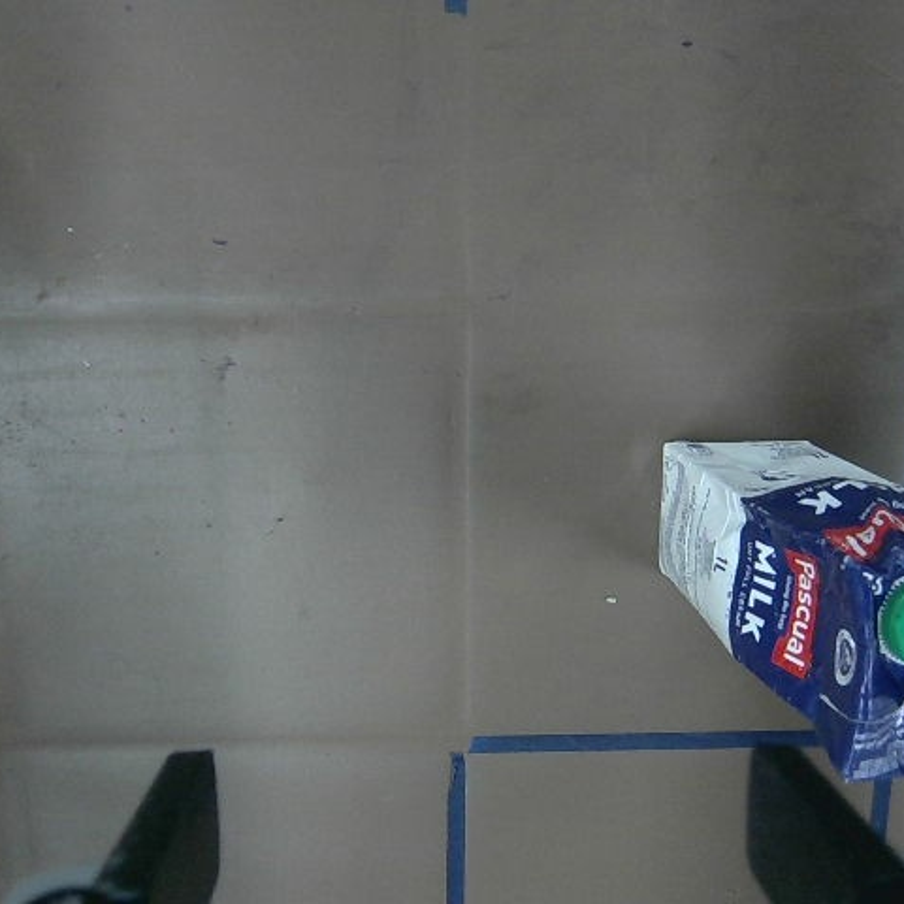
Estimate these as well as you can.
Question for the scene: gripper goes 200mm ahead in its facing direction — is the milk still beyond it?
No.
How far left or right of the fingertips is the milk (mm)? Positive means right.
125
